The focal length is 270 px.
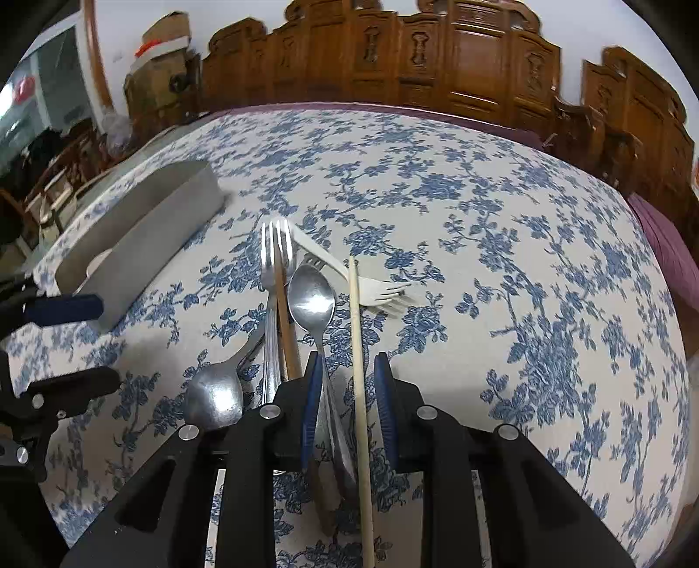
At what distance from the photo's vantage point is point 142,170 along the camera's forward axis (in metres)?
0.45

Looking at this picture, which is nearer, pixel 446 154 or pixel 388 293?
pixel 388 293

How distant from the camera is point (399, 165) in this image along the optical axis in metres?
0.30

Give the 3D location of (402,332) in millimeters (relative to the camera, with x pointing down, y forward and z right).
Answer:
(23, 161, 33)

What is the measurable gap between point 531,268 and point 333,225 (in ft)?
0.57

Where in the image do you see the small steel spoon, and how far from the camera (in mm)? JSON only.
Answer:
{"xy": [311, 299], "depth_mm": 165}

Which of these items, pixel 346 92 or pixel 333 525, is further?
pixel 346 92

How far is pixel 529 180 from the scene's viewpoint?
0.28 meters

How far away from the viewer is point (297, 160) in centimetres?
32.7

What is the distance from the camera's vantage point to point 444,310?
0.17 metres

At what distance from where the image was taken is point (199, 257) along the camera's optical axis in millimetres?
218

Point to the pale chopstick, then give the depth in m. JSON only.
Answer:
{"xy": [359, 372], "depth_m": 0.143}

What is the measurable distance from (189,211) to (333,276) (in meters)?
0.17

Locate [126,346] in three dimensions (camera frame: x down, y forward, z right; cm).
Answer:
(4.2, 16.3, -18.3)

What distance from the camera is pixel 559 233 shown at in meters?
0.21

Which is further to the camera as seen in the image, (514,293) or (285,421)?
(514,293)

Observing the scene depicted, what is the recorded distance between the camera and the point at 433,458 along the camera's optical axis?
0.06 metres

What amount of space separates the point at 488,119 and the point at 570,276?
38.62 inches

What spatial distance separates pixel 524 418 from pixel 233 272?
228mm

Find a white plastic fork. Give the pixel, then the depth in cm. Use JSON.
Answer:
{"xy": [380, 297], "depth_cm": 17.1}
